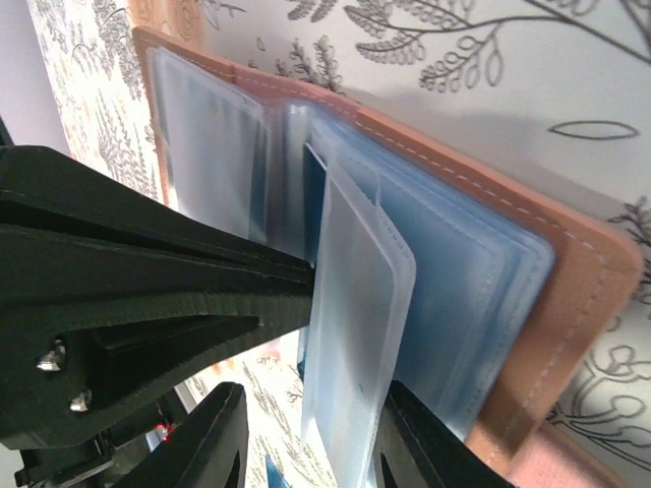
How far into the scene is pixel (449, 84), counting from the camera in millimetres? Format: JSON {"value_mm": 76}
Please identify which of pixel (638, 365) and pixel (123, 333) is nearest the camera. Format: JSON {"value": "pixel (638, 365)"}
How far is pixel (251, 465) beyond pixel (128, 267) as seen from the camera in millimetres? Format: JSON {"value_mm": 191}
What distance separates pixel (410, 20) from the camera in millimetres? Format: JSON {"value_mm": 78}
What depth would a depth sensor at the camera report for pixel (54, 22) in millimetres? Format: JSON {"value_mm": 342}
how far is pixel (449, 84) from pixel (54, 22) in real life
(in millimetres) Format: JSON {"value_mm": 389}
